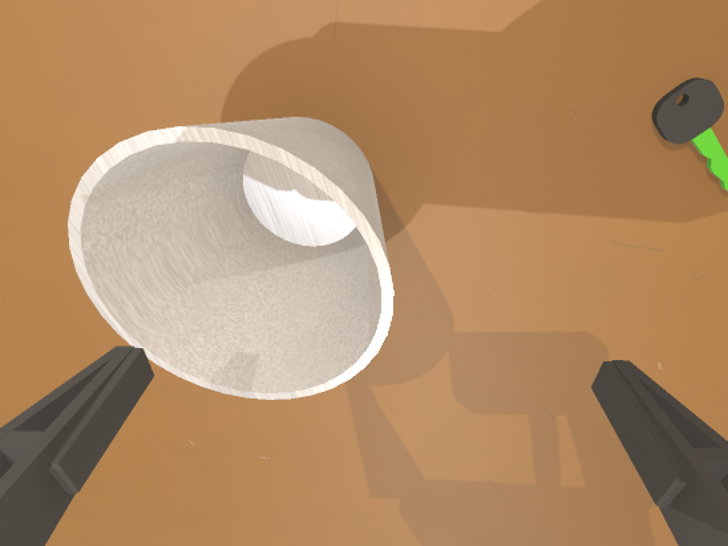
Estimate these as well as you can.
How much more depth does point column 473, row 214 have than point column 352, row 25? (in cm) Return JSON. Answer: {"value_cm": 3.2}
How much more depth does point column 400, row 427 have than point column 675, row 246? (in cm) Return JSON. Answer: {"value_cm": 8.9}
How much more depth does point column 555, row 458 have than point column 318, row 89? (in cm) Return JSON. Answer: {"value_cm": 10.3}
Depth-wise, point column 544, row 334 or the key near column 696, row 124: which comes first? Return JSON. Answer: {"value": "key near column 696, row 124"}
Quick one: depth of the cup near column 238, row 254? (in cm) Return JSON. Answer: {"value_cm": 15.7}
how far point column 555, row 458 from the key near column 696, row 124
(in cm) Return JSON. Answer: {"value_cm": 21.0}
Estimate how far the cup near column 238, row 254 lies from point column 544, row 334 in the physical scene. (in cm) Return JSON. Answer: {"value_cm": 15.2}
